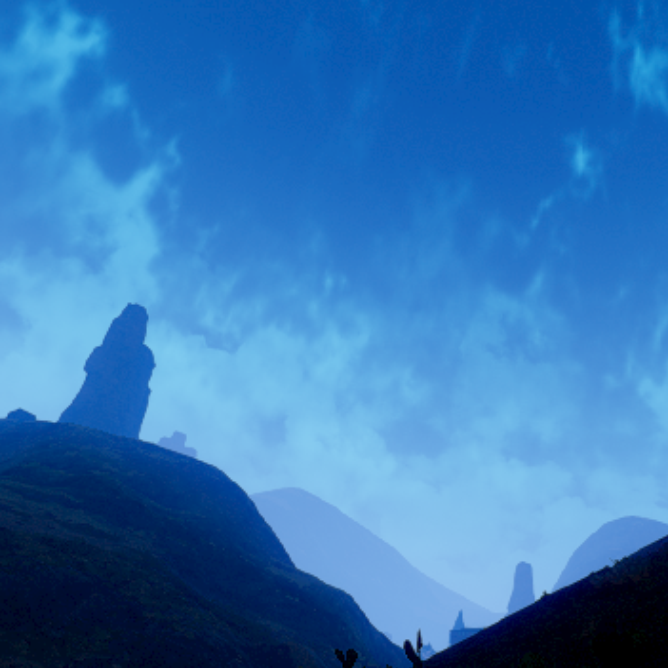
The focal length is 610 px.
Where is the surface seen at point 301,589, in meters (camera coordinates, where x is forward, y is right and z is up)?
(60.31, -3.27, -25.99)

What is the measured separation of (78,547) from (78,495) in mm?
22310

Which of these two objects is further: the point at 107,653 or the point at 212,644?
the point at 212,644

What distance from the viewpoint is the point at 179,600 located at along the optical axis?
36822mm

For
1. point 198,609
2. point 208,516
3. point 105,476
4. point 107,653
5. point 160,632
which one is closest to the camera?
point 107,653

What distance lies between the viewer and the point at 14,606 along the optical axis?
89.6 ft

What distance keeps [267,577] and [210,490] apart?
1752 centimetres

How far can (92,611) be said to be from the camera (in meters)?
30.1

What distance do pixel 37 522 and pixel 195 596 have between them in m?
11.9

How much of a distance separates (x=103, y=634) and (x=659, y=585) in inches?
1098

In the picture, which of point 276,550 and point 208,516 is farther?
point 276,550

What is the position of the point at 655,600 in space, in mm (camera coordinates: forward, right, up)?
(7052, 3955, -3283)

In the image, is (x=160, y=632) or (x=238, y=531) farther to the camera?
(x=238, y=531)

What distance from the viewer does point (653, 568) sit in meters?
8.33

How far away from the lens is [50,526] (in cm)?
4308

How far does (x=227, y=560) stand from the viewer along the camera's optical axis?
58.3 m

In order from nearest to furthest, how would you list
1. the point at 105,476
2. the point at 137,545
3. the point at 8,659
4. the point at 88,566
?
1. the point at 8,659
2. the point at 88,566
3. the point at 137,545
4. the point at 105,476

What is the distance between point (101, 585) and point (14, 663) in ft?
35.2

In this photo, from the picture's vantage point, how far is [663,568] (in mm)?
8285

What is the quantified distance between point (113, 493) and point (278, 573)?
1842 cm

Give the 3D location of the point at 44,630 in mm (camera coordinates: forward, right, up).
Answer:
(26141, -12454, -12867)

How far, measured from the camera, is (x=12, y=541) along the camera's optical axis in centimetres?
3350

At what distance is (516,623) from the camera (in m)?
9.11
